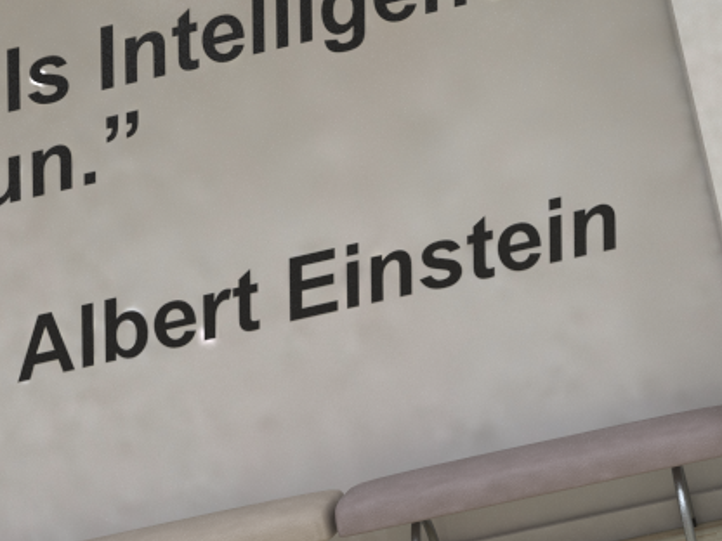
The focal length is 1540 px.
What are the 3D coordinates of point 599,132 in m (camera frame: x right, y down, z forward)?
(1.10, -0.63, 7.02)

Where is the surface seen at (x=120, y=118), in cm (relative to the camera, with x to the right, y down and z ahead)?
(-112, -72, 746)

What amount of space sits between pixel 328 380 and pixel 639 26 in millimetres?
2201

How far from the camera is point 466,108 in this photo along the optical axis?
713 centimetres

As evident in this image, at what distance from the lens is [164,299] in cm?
748

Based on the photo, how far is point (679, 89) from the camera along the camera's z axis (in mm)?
6929

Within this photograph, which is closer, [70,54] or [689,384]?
[689,384]

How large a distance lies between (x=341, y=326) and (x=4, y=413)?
1675mm

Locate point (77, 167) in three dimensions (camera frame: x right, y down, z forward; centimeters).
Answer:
(-133, -50, 751)

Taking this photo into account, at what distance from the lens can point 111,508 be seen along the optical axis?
7601 mm

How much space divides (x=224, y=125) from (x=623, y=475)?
2487 mm

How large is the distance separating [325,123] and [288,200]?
1.30 feet

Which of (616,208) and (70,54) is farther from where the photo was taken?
(70,54)

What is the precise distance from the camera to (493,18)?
23.2 feet

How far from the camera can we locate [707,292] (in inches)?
275

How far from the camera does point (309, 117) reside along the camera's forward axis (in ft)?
23.9

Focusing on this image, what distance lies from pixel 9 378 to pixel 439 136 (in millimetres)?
2362

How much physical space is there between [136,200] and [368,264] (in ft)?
3.77

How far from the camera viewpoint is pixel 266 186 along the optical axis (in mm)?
7343

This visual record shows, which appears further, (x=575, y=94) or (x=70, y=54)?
(x=70, y=54)

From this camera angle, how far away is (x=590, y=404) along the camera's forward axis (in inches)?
280
